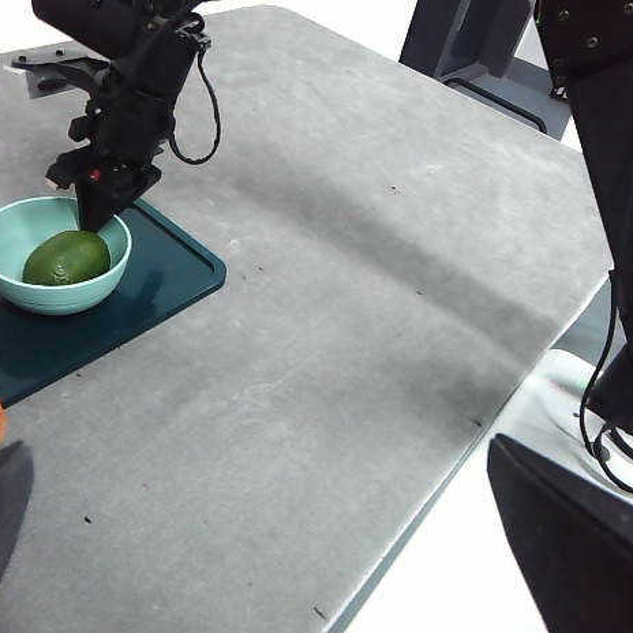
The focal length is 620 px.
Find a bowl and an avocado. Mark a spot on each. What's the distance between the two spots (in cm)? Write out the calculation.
Bowl: at (21, 227), depth ≈ 54.4 cm
Avocado: at (75, 257), depth ≈ 52.5 cm
Difference across the image ≈ 6.0 cm
Depth difference = 54.4 - 52.5 = 1.9 cm
Straight-line distance = √(difference across the image² + depth difference²) = √(6.0² + 1.9²) = 6.3 cm
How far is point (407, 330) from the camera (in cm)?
60.3
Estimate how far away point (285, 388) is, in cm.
52.2
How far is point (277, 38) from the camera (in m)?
1.102
